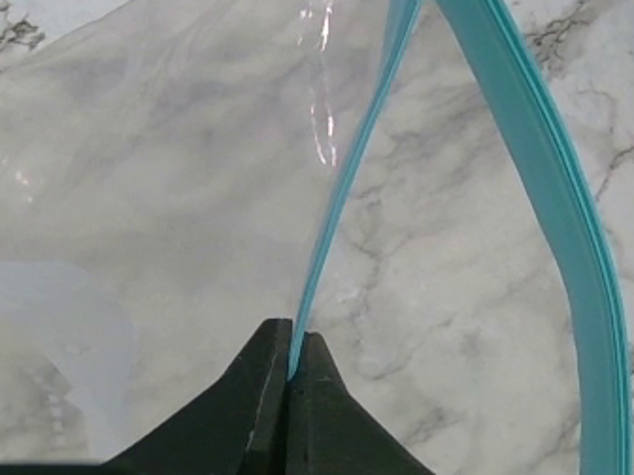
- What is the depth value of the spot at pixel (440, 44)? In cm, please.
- It's about 35.8cm away.
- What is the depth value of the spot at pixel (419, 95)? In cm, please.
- It's about 35.8cm away.
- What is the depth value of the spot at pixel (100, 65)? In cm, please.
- It's about 31.5cm away.
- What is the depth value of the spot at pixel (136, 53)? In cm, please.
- It's about 31.9cm away.
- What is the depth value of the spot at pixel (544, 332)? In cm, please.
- It's about 38.9cm away.
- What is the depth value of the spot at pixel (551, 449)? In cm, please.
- It's about 39.6cm away.
